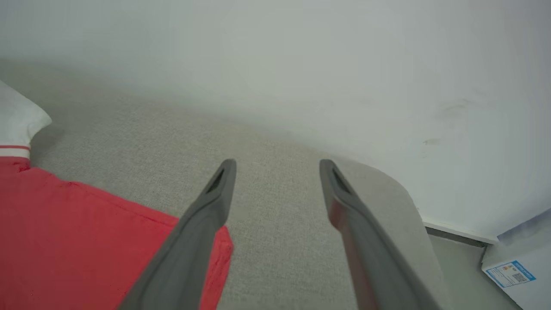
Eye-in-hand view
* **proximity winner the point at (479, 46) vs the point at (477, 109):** the point at (479, 46)
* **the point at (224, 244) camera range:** 23.6 centimeters
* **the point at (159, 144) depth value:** 31.6 centimeters
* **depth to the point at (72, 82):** 37.8 centimeters
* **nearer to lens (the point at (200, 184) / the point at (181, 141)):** the point at (200, 184)
